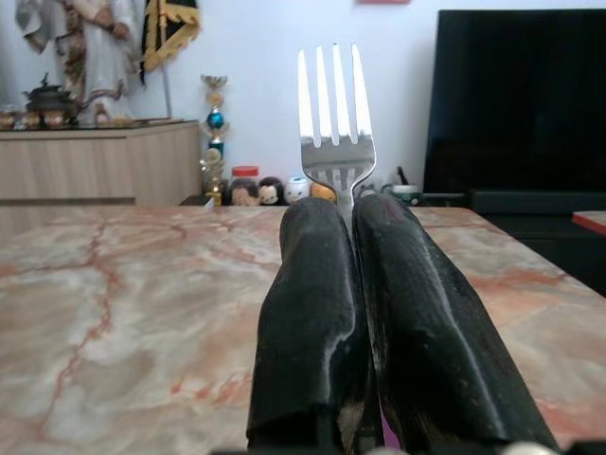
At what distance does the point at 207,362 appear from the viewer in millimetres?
325

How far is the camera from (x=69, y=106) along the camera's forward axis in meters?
1.033

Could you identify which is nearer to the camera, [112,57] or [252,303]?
[252,303]

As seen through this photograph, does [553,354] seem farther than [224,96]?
No

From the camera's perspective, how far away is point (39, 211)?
951mm

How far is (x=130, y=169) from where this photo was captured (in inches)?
35.56

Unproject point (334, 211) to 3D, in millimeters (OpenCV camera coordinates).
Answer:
(7, -3, 87)

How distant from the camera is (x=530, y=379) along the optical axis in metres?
0.304

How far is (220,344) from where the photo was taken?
1.148 feet

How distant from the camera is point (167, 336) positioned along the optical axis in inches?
14.25

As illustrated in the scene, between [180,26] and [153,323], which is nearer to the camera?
[153,323]

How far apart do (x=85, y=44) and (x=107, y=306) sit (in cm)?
109.8

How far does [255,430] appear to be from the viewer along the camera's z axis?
0.059m

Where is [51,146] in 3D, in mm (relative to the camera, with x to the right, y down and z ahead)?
(-588, -185, 891)

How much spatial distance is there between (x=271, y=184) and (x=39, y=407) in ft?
3.818

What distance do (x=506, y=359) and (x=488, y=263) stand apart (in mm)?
524

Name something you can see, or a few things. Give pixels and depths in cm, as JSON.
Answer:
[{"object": "fork", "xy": [338, 157], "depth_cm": 11.9}]

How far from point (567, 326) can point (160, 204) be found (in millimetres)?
960
